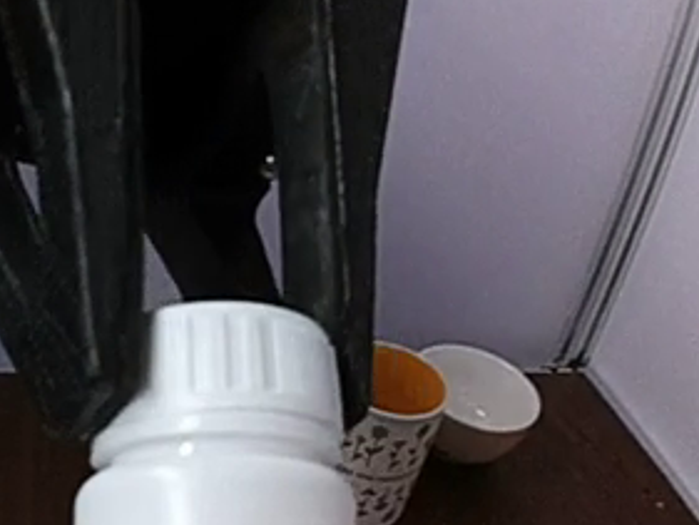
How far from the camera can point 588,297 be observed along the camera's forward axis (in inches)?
36.44

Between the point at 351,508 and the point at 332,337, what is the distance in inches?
0.99

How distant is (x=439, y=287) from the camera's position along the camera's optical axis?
0.855m

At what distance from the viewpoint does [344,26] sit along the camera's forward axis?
12.5 cm

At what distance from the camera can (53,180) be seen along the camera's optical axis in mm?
90

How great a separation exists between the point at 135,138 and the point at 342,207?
0.030 metres

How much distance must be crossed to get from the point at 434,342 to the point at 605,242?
218 mm

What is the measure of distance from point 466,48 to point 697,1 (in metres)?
0.266

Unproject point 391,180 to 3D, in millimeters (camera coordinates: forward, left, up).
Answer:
(772, -39, 75)

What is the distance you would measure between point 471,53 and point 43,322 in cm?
68.5

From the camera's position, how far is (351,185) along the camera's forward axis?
115 mm

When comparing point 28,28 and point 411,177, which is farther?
point 411,177

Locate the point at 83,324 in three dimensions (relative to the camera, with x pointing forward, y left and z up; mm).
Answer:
(86, 28, -7)

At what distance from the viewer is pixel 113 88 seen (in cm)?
9.4

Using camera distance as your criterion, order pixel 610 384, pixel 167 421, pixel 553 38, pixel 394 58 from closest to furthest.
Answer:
1. pixel 167 421
2. pixel 394 58
3. pixel 553 38
4. pixel 610 384

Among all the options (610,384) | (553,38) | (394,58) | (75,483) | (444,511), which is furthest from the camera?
(610,384)

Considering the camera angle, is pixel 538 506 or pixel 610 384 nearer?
pixel 538 506

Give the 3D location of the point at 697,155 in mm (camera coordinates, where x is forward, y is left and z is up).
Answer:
(811, -357, 108)

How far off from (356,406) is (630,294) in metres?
0.842

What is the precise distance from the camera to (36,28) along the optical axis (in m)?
0.092

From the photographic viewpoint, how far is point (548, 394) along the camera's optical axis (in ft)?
2.773

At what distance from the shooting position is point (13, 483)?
0.558 metres

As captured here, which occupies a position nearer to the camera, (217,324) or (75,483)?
(217,324)
